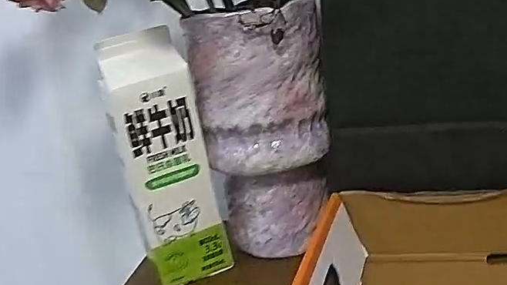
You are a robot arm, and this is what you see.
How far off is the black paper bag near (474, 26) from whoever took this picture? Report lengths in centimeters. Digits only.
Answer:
44.7
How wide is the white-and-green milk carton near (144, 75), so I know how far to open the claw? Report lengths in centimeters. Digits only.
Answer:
7.3
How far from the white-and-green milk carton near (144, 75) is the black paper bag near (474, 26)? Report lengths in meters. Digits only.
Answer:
0.276
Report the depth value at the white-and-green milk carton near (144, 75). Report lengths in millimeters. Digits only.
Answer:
459
